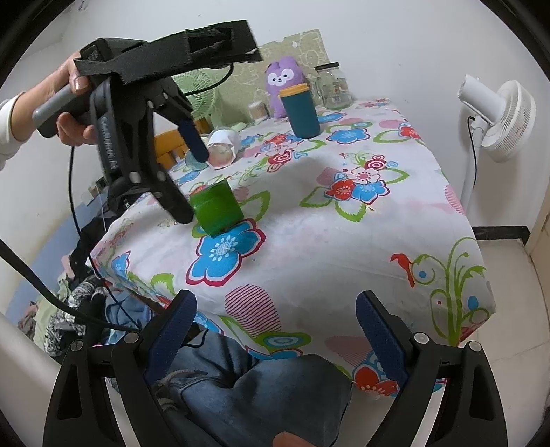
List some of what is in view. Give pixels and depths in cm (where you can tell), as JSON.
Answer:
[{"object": "glass jar", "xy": [329, 85]}, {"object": "white fan", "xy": [501, 117]}, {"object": "purple plush toy", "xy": [283, 79], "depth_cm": 57.9}]

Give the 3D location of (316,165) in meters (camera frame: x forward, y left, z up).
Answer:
(0.292, -0.058, 0.081)

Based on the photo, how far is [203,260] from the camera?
0.710ft

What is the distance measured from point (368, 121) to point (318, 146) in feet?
0.512

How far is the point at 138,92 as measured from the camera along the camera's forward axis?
0.109 m

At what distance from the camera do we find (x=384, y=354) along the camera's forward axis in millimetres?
69

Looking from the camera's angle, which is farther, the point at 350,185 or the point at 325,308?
the point at 350,185

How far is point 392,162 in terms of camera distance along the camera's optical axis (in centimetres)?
23.6

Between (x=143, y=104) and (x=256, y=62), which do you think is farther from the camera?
(x=256, y=62)

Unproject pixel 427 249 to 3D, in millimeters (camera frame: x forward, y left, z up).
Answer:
(132, -115, -18)

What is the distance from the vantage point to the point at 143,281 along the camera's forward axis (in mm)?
242

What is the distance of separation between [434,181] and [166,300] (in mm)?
350

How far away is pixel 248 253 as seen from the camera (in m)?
0.200

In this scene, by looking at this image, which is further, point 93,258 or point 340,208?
point 93,258

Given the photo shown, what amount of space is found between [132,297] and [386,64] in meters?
1.163

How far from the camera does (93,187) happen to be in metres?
1.123

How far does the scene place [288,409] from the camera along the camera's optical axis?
7.55 inches

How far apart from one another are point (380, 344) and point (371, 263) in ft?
0.258
